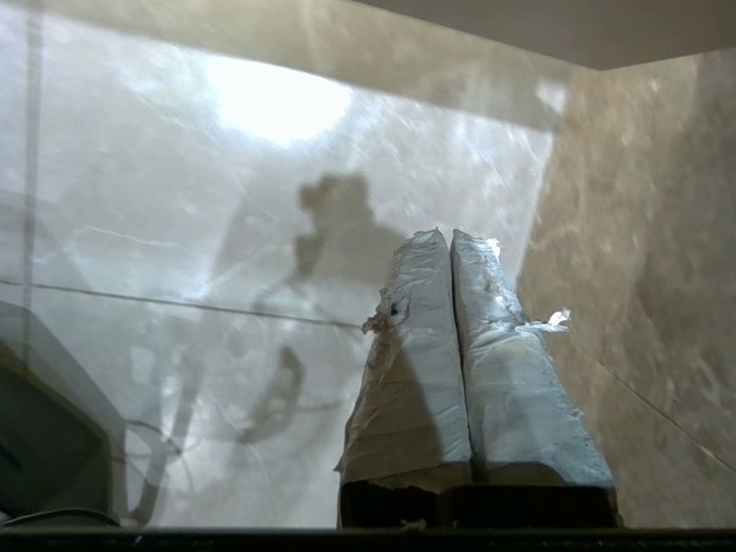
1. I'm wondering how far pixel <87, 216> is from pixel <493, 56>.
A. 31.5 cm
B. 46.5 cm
B
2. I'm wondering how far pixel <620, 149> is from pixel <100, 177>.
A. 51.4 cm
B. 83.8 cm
A
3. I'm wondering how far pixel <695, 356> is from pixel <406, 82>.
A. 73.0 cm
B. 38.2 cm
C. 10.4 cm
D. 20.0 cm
B
